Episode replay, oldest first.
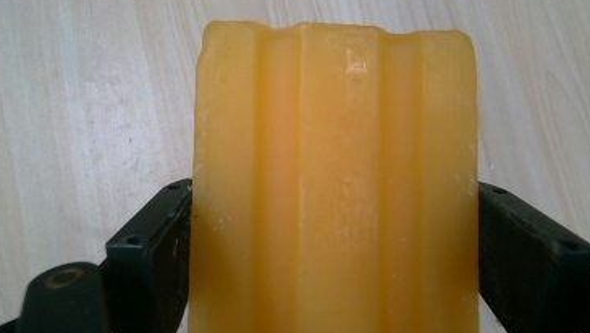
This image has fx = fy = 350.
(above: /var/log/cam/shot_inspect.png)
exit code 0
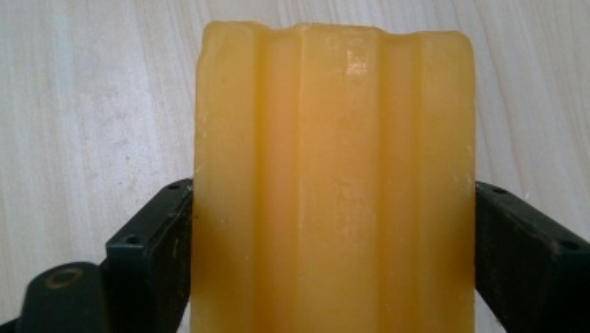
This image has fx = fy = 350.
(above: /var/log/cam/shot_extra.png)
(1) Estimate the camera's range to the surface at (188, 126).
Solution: 18.1 cm
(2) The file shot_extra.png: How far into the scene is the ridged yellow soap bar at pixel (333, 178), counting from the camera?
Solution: 8.1 cm
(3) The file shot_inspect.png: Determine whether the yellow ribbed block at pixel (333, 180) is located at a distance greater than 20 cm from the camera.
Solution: No
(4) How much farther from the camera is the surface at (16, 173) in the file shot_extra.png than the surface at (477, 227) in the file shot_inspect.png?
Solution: 9.2 cm
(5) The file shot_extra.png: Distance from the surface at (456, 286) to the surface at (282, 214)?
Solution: 4.4 cm
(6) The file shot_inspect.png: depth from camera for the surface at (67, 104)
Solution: 19.6 cm
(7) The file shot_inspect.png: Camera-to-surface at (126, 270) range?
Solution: 6.5 cm
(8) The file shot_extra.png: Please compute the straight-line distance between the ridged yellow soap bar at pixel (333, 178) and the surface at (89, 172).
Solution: 14.8 cm
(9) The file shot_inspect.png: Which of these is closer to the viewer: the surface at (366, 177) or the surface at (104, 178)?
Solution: The surface at (366, 177)
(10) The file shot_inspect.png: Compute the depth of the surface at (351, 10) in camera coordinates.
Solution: 21.0 cm
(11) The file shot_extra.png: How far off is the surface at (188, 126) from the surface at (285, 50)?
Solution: 10.9 cm
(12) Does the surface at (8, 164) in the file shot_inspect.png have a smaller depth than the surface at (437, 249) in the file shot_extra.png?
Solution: No
